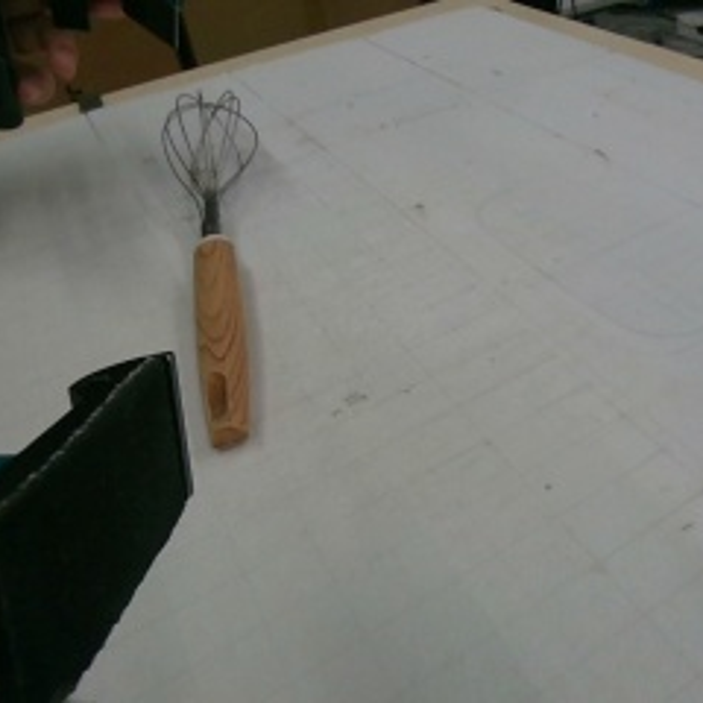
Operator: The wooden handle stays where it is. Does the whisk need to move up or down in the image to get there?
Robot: down
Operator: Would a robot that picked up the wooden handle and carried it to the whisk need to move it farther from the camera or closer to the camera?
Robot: farther
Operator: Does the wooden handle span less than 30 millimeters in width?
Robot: yes
